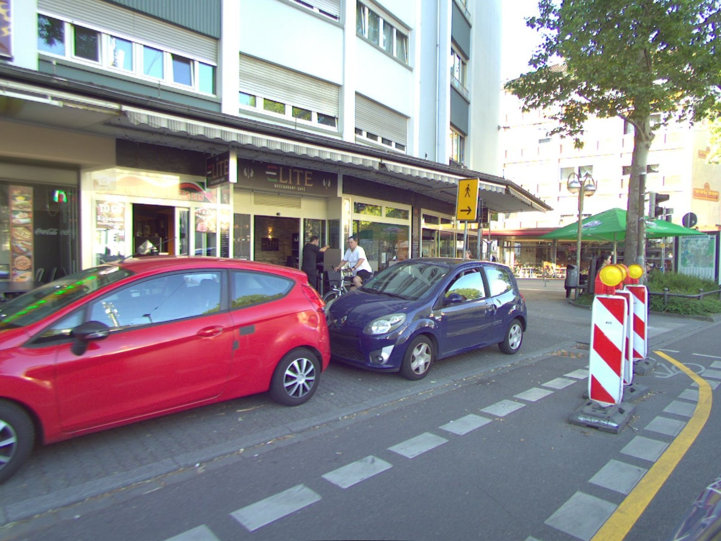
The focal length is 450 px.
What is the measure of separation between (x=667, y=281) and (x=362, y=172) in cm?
950

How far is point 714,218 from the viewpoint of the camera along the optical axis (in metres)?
31.3

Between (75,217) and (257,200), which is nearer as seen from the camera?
(75,217)

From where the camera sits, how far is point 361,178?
1272 centimetres

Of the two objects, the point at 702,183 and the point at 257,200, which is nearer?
the point at 257,200

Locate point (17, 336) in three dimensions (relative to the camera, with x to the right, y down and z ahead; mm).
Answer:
(-2311, 432, 3029)

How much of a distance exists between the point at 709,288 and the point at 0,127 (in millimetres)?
17382

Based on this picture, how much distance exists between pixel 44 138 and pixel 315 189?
5.74 m

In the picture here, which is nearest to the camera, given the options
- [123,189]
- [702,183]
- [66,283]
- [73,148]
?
[66,283]

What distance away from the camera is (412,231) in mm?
14928

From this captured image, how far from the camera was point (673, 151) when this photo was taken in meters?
30.2

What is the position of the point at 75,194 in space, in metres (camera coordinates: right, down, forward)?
(-5.18, -1.33, 8.13)

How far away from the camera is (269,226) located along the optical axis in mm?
17861

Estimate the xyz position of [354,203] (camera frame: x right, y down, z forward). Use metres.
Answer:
(-0.18, -1.91, 13.13)

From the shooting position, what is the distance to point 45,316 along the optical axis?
313 centimetres

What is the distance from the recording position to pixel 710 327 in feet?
32.0

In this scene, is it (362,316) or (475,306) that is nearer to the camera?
(362,316)

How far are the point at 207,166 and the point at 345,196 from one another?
13.5 feet

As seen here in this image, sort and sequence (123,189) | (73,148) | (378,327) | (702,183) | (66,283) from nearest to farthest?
(66,283)
(378,327)
(73,148)
(123,189)
(702,183)

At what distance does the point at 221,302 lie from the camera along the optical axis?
4.06 meters

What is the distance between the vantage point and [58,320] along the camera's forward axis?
3156mm

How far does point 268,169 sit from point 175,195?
2.26m

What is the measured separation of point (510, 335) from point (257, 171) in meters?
6.69
